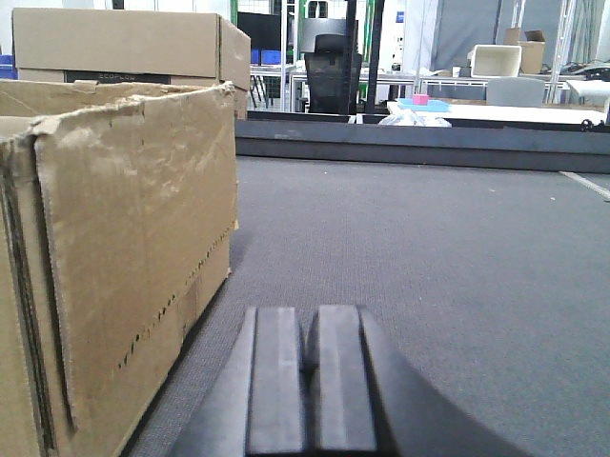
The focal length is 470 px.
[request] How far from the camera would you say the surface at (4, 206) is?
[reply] about 170mm
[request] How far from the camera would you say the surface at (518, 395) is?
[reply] about 334mm
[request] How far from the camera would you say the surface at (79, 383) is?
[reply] about 209mm
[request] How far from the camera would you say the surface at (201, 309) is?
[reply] about 411mm
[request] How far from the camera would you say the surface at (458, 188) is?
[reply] about 841mm
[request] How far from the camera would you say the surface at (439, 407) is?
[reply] about 75mm
